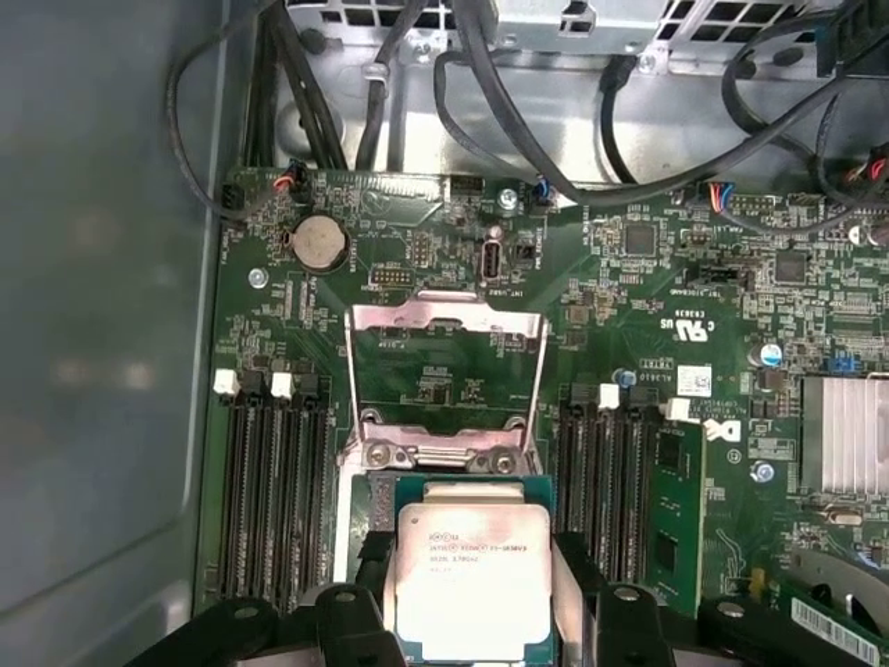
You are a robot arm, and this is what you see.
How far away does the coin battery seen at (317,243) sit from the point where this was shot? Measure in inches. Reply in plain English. The coin battery seen at (317,243) is at a depth of 8.2 inches.
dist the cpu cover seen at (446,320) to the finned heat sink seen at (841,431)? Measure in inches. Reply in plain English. Taking depth into account, the cpu cover seen at (446,320) and the finned heat sink seen at (841,431) are 5.8 inches apart.
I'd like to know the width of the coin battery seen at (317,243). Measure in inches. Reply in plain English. A grasp on the coin battery seen at (317,243) requires a jaw opening of about 0.9 inches.
